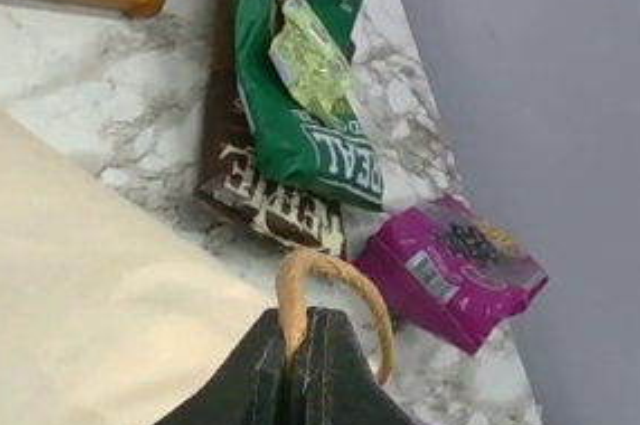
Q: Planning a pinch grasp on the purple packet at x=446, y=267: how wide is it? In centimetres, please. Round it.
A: ~12 cm
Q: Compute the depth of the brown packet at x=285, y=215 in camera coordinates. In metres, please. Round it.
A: ~0.67 m
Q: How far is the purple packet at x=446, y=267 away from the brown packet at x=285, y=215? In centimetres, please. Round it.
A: ~15 cm
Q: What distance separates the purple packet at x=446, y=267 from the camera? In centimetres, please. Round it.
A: ~72 cm
